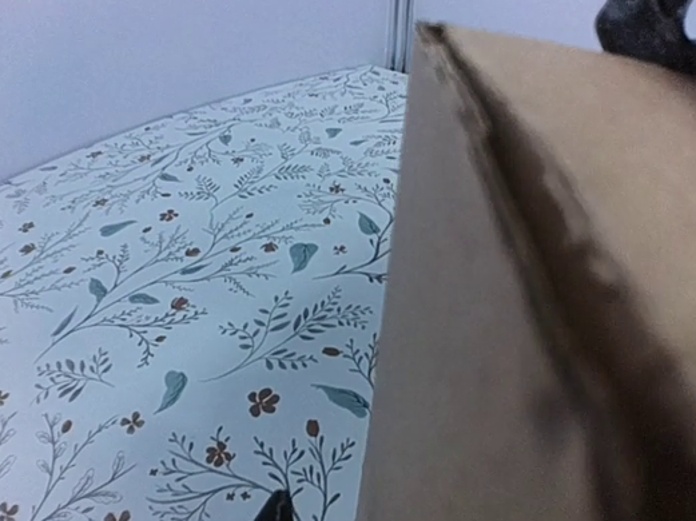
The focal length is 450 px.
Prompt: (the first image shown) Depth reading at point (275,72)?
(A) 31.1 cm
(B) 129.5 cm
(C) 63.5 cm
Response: C

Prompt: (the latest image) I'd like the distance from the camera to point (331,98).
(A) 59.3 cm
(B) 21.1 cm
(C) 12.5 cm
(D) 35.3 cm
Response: A

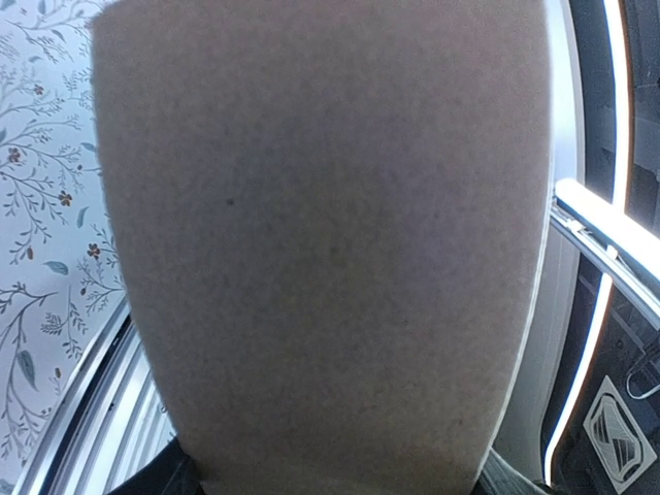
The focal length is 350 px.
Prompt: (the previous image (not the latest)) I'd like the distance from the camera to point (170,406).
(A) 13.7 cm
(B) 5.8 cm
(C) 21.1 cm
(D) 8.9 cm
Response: C

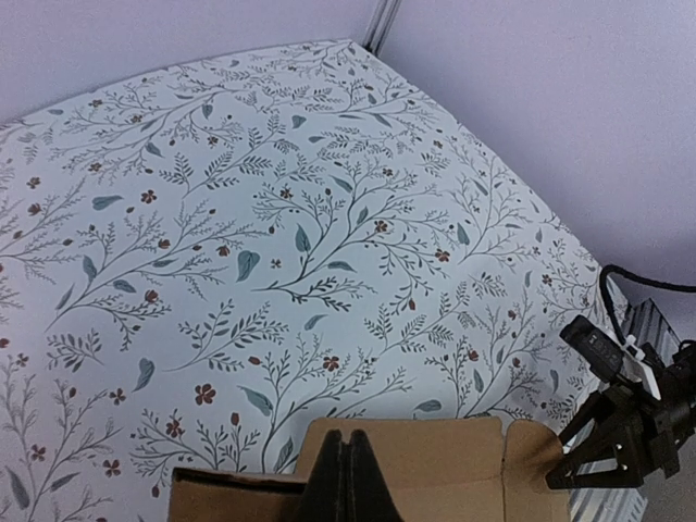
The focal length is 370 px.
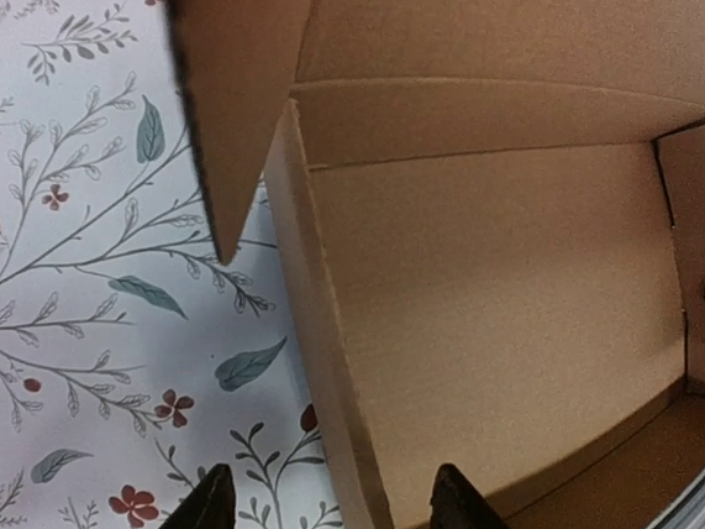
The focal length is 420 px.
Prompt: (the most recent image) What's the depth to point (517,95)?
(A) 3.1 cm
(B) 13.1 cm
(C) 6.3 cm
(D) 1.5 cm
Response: B

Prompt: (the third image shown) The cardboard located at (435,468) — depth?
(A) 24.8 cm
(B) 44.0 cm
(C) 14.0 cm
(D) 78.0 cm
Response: A

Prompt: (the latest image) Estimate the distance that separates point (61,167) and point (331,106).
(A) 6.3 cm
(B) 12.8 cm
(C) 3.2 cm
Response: B

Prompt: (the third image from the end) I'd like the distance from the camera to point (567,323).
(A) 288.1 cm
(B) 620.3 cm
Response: A

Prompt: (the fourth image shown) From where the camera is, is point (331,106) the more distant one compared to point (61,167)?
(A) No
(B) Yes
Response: A

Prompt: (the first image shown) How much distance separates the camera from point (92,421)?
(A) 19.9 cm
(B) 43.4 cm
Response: A

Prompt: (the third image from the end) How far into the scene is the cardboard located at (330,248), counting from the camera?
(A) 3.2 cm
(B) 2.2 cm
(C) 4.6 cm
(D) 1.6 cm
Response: C

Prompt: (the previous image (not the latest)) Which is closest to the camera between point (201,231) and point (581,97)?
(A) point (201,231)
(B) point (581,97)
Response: A

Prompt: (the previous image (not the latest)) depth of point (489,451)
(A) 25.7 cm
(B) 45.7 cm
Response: A

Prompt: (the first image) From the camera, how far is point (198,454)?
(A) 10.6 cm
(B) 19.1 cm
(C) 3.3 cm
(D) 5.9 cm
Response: B

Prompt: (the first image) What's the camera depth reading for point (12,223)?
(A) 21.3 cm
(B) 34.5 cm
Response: B

